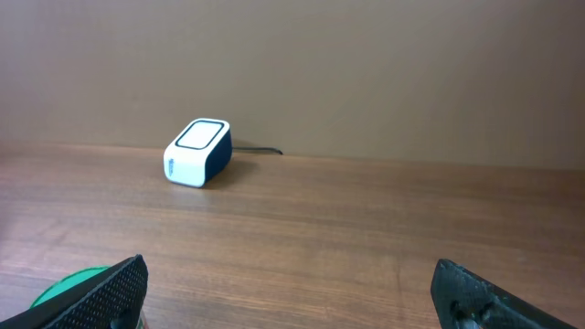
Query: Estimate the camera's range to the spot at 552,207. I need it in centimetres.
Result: 45.3
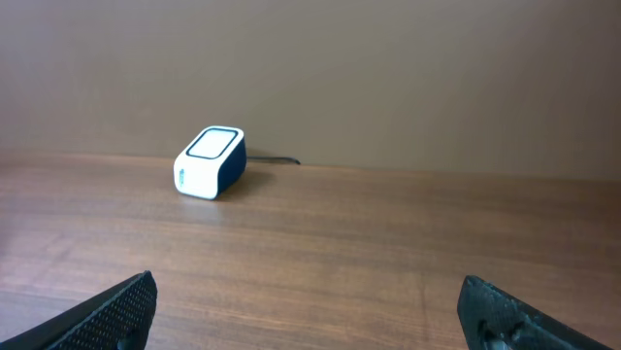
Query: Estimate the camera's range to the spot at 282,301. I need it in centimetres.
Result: 32.7
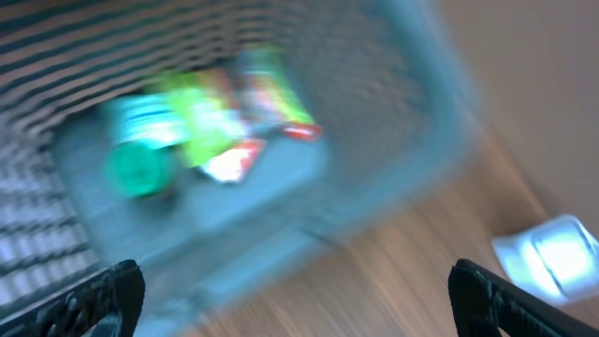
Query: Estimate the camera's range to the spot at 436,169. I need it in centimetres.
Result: 23.5
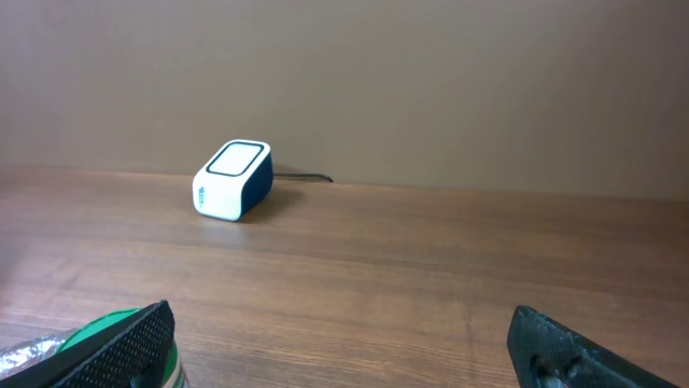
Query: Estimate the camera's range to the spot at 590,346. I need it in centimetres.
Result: 6.9
